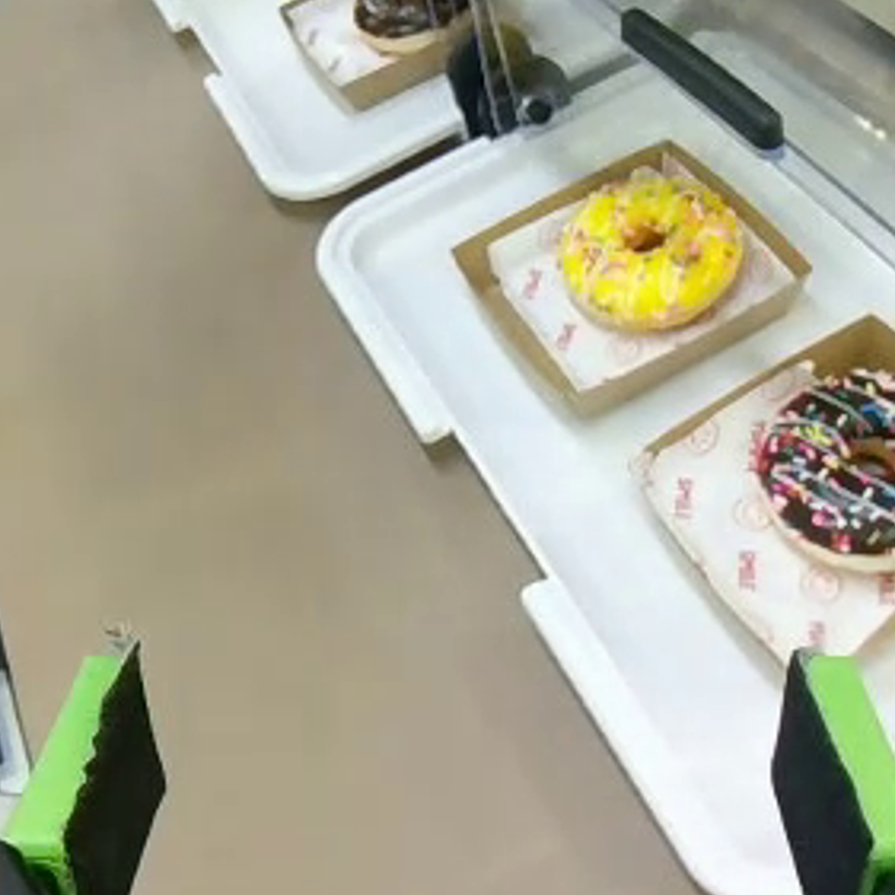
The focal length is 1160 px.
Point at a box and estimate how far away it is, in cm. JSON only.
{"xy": [641, 358], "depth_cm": 56.3}
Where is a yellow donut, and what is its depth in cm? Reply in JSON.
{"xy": [654, 253], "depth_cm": 57.0}
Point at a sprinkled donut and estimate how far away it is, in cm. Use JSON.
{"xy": [867, 460], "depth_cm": 45.3}
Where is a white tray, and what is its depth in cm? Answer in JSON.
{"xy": [676, 689], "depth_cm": 45.2}
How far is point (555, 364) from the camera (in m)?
0.562
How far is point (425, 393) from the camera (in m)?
0.561
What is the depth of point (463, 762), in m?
0.463
